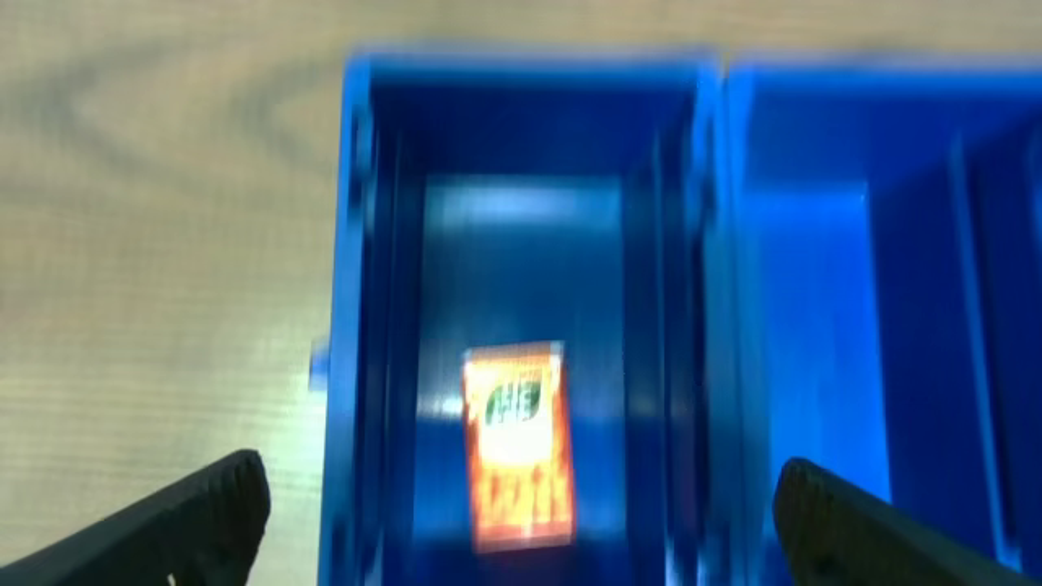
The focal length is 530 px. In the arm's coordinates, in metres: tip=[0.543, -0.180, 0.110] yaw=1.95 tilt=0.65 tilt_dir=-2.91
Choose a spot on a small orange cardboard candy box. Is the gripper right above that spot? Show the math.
Small orange cardboard candy box: at (520, 443)
Going straight down, the gripper lands at: (500, 450)
Error right in the picture ~ 0.006 m
Error up in the picture ~ 0.002 m
Picture right, in the arm's axes = (cos(yaw), sin(yaw)) = (cos(1.95), sin(1.95)) = (-0.370, 0.929)
Picture up, in the arm's axes = (-sin(yaw), cos(yaw)) = (-0.929, -0.370)
Move = error right * picture right + error up * picture up = 0.006 * (-0.370, 0.929) + 0.002 * (-0.929, -0.370) = (-0.004, 0.005) m
Target = tip + move = (0.543, -0.180) + (-0.004, 0.005) = (0.539, -0.175) m
Length of the move = sqrt((-0.004)**2 + 0.005**2) = 0.006 m
Lined up (within 0.02 m)? 0.006 < 0.02, so yes
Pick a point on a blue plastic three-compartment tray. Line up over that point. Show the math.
Blue plastic three-compartment tray: at (367, 244)
Going straight down, the gripper lands at: (500, 450)
Error right in the picture ~ -0.036 m
Error up in the picture ~ 0.053 m
Picture right, in the arm's axes = (cos(yaw), sin(yaw)) = (cos(1.95), sin(1.95)) = (-0.370, 0.929)
Picture up, in the arm's axes = (-sin(yaw), cos(yaw)) = (-0.929, -0.370)
Move = error right * picture right + error up * picture up = -0.036 * (-0.370, 0.929) + 0.053 * (-0.929, -0.370) = (-0.036, -0.053) m
Target = tip + move = (0.543, -0.180) + (-0.036, -0.053) = (0.507, -0.233) m
Length of the move = sqrt((-0.036)**2 + (-0.053)**2) = 0.064 m
Already lined up (within 0.02 m)? 0.064 >= 0.02, so no
